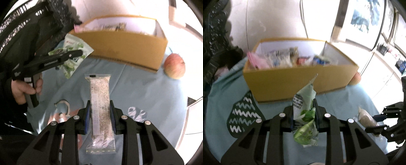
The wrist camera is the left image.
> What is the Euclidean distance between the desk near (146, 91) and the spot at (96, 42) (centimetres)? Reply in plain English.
Between the desk near (146, 91) and the spot at (96, 42), the distance is 19.6 centimetres.
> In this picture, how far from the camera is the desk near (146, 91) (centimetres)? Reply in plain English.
In this image, the depth of the desk near (146, 91) is roughly 18.5 centimetres.
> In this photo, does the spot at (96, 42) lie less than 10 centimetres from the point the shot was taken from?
nope
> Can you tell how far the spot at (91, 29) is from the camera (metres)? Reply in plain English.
Measured from the camera, the spot at (91, 29) is 0.308 metres away.
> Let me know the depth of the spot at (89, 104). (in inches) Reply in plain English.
The depth of the spot at (89, 104) is 4.4 inches.
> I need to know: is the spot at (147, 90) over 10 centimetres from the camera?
yep
